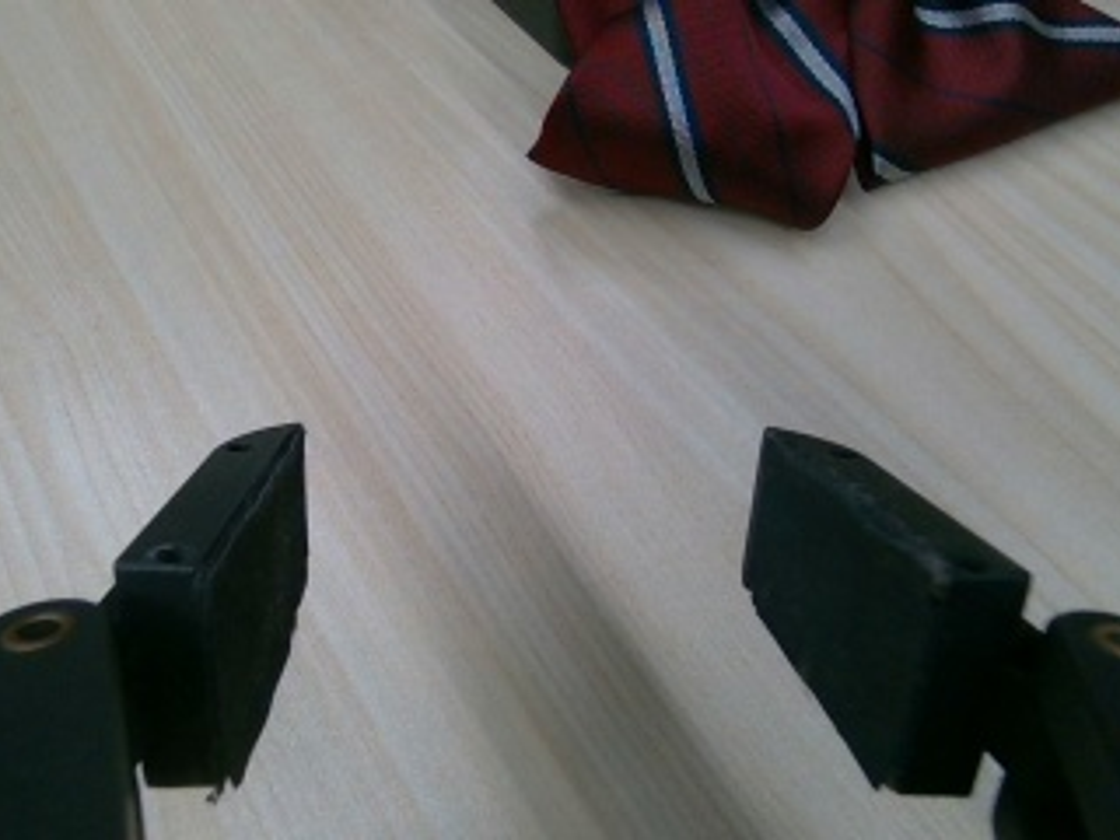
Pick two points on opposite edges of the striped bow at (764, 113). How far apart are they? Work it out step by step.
True size ≈ 11.7 cm
Endpoints: (551, 113), (1072, 113)
Size in the image = 1072 - 551 = 521 px
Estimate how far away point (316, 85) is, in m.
0.204
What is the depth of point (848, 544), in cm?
8.0
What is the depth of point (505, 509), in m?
0.158
